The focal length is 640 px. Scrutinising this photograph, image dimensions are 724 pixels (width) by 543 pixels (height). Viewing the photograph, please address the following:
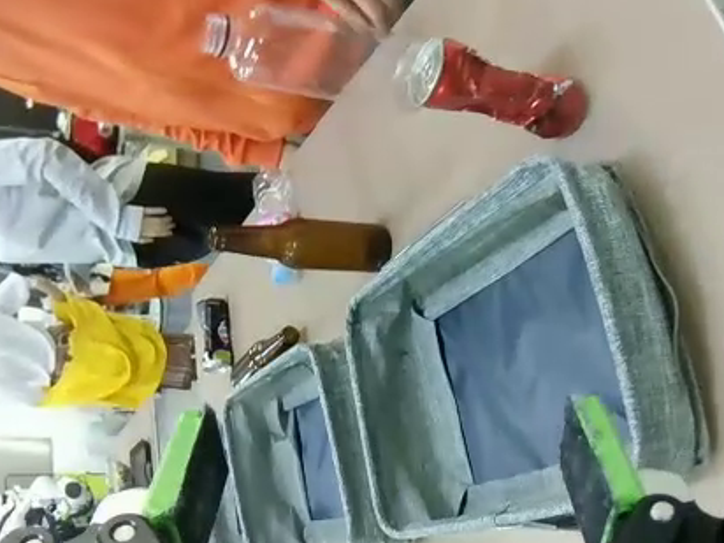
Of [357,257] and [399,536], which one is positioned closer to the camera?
[399,536]

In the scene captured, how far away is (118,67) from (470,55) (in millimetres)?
502

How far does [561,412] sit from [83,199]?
3.999 feet

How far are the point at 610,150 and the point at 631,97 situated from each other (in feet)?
0.138

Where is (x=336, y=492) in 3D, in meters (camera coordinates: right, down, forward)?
(-0.032, 0.274, 0.754)

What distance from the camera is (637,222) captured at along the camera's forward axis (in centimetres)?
38.9

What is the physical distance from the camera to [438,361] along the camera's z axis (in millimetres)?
581

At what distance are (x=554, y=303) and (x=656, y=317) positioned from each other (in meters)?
0.120

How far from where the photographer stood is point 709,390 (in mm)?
357

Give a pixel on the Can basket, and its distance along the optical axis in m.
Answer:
(654, 301), 0.354 m

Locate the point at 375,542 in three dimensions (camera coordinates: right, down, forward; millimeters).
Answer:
(12, 260, 575)

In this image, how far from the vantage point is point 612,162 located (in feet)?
1.418

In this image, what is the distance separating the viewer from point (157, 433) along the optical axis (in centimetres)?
234.3

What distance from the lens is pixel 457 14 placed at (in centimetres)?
59.4

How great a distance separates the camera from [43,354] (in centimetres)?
238.2

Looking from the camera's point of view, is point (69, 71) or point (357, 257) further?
point (69, 71)

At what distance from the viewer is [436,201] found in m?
0.618

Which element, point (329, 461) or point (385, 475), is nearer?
point (385, 475)

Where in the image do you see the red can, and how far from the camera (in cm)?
[496, 85], 42.5 cm
